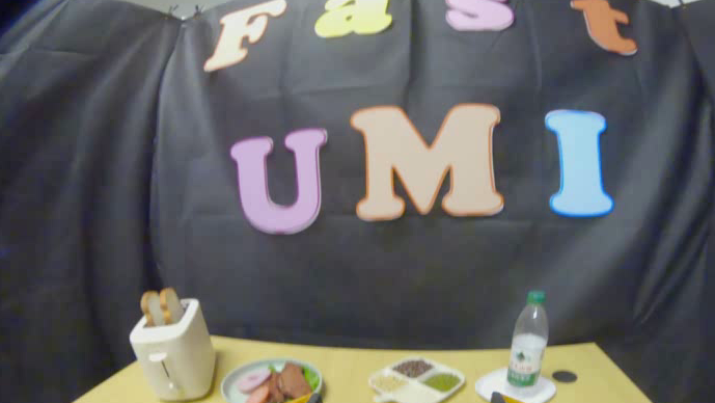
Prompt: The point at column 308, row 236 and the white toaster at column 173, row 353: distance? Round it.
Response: ~48 cm.

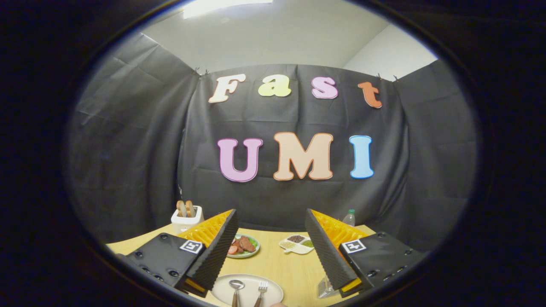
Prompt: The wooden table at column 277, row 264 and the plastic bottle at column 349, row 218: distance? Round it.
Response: ~37 cm.

